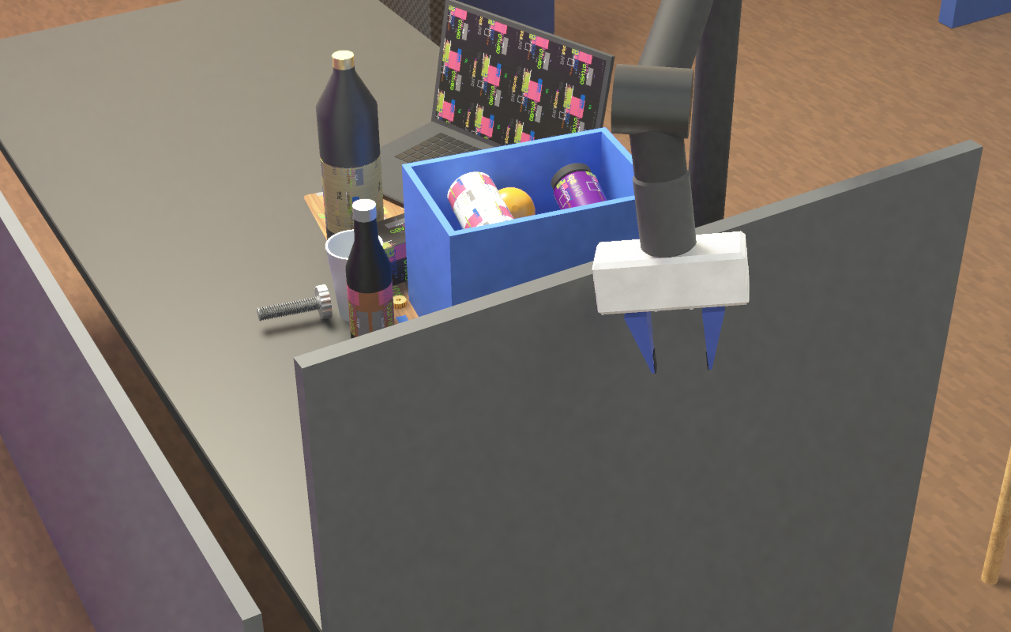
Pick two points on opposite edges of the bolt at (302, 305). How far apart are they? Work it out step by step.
True size: about 10.2 cm
Opposite edges: (257, 315), (330, 300)
Size in the image = sqrt((330 - 257)^2 + (315 - 300)^2) = 75 px
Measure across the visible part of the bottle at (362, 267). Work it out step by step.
True size: about 5.8 cm
Opposite edges: (345, 269), (390, 266)
Size in the image = sqrt((390 - 345)^2 + (269 - 266)^2) = 45 px
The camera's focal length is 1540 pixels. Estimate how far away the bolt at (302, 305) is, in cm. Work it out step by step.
Distance from the camera = focal length * true size / size in the image = 1540 * 10.2 / 75 = 209.4 cm
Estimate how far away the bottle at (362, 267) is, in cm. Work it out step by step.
Distance from the camera = focal length * true size / size in the image = 1540 * 5.8 / 45 = 198.5 cm
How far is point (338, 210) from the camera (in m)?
2.257
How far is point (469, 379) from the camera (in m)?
1.528
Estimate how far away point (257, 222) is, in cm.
239.4
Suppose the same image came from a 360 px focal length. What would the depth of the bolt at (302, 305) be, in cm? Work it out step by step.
Distance from the camera = focal length * true size / size in the image = 360 * 10.2 / 75 = 49.0 cm
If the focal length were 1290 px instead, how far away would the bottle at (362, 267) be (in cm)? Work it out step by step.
Distance from the camera = focal length * true size / size in the image = 1290 * 5.8 / 45 = 166.3 cm
